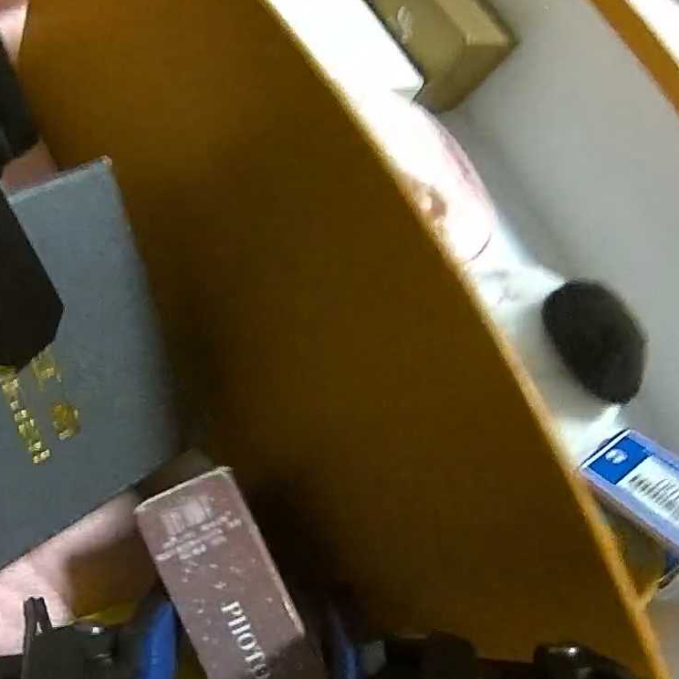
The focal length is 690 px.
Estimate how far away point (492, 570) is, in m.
0.124
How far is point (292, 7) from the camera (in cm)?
24.4
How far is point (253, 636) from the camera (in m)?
0.125
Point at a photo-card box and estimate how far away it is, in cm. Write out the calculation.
Pixel: (239, 609)
Opposite edges: (197, 659), (298, 611)
Apparent size = √((298 - 197)² + (659 - 611)²) = 112 px
Physical size ≈ 2.1 cm
Depth = focal length · physical size / apparent size = 690 · 2.1 / 112 = 12.9 cm
